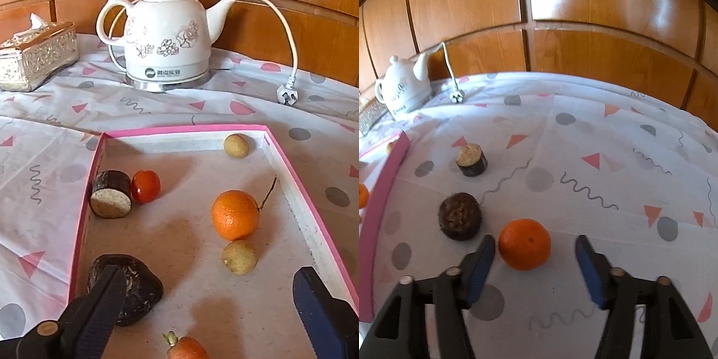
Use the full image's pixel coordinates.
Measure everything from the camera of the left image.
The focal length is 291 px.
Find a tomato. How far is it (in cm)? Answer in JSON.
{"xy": [145, 186], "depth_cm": 24.5}
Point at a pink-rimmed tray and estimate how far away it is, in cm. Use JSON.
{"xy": [283, 257], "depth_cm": 22.4}
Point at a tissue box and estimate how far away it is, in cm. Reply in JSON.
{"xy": [34, 55], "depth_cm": 42.5}
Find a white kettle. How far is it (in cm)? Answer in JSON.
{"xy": [164, 33], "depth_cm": 38.1}
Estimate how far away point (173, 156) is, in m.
0.31
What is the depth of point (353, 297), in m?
0.17
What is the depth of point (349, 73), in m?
0.47
